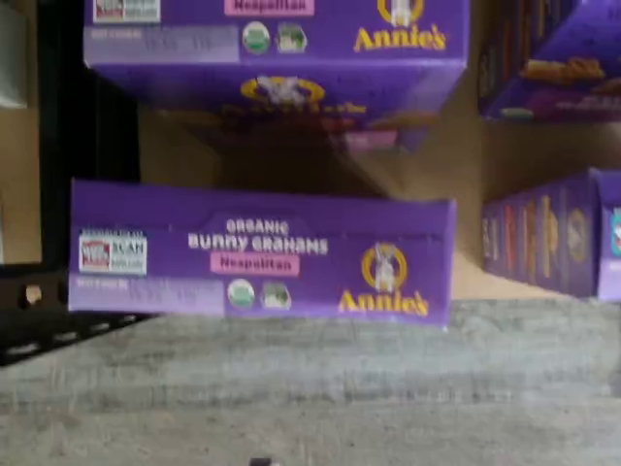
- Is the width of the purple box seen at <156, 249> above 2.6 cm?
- Yes.
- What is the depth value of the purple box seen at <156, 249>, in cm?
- Somewhere near 20.8 cm.
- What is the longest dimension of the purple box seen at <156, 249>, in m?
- 0.135 m or so.
